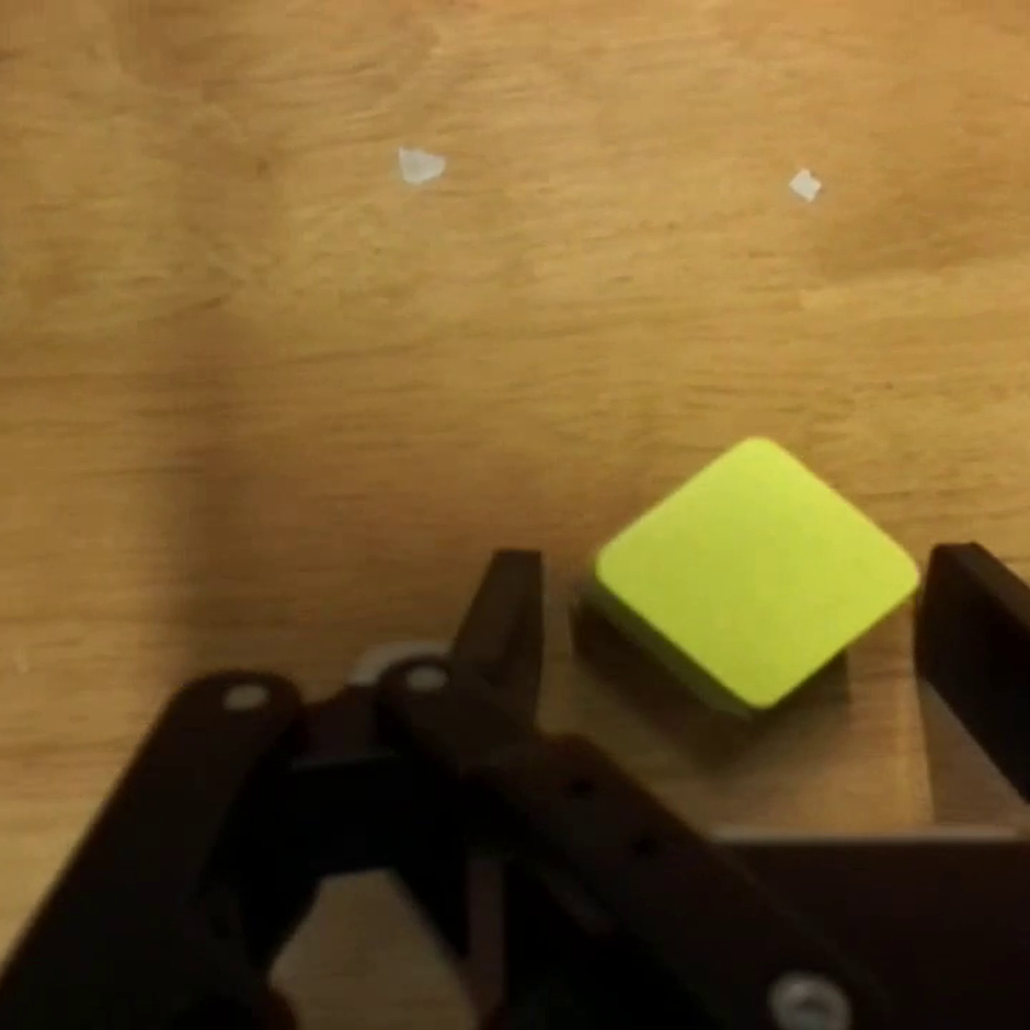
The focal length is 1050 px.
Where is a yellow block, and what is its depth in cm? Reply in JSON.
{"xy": [758, 572], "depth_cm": 16.4}
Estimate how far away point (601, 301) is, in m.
0.19
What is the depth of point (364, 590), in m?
0.18
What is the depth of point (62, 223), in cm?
18.9
